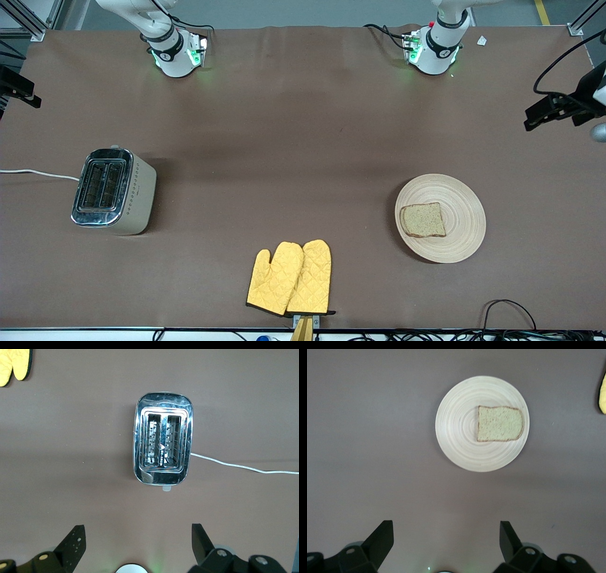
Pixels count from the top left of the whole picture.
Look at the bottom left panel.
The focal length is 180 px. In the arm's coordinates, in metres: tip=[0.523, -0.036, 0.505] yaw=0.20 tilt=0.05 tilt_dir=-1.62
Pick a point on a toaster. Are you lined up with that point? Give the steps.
Toaster: pixel (163, 445)
Going straight down, the gripper lands at: (146, 462)
Offset right in the picture ≈ 0.046 m
Offset up in the picture ≈ 0.051 m
Picture right, in the arm's axes = (cos(yaw), sin(yaw)) = (cos(0.20), sin(0.20)) = (0.980, 0.199)
Picture up, in the arm's axes = (-sin(yaw), cos(yaw)) = (-0.199, 0.980)
Move = offset right × picture right + offset up × picture up = 0.046 × (0.980, 0.199) + 0.051 × (-0.199, 0.980) = (0.035, 0.059) m
New position = tip + move = (0.523, -0.036) + (0.035, 0.059) = (0.558, 0.023) m
Distance to move = √(0.035² + 0.059²) = 0.069 m
Lined up (within 0.02 m)? 0.069 ≥ 0.02, so no
